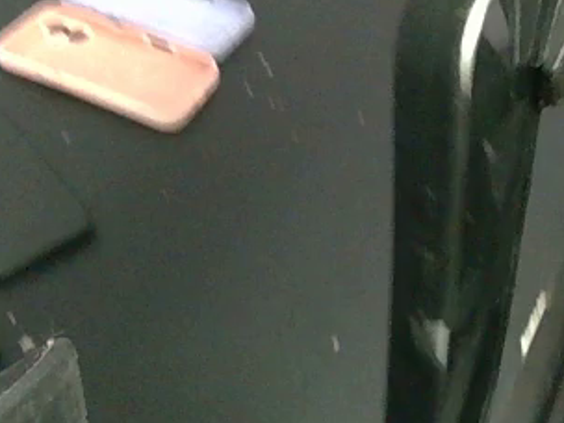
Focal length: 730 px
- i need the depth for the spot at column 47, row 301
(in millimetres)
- About 400 mm.
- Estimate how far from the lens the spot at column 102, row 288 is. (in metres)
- About 0.410 m.
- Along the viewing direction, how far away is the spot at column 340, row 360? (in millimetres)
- About 397 mm.
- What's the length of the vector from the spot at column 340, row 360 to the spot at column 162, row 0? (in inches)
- About 13.8 in.
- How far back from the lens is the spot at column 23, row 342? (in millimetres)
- About 382 mm.
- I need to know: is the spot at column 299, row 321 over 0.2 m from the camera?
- Yes.
